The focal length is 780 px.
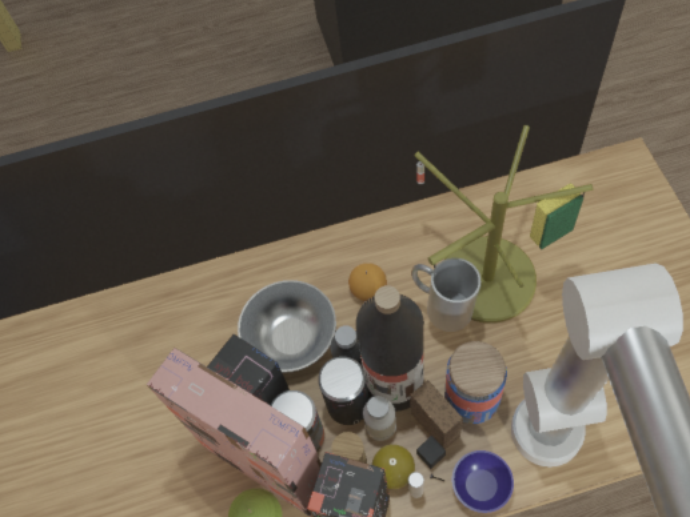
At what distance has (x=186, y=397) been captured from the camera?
906mm

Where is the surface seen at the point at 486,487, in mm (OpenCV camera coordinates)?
(201, 326, 1111)

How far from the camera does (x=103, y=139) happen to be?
125.4cm

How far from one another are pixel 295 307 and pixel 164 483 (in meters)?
0.332

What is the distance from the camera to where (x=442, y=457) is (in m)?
1.134

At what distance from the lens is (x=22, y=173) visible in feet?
4.172

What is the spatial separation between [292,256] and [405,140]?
342 millimetres

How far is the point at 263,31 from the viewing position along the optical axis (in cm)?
268.8

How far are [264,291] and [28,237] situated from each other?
0.493 m

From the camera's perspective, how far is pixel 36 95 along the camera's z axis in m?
2.637

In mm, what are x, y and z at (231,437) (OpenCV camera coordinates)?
(-128, 202, 879)

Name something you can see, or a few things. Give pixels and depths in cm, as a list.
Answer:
- sponge (555, 217): 103.8 cm
- can (343, 389): 107.4 cm
- box (350, 500): 93.7 cm
- bottle (391, 345): 96.6 cm

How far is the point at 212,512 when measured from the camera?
3.713 ft

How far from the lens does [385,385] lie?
1.080 m

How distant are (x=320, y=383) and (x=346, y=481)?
0.557ft
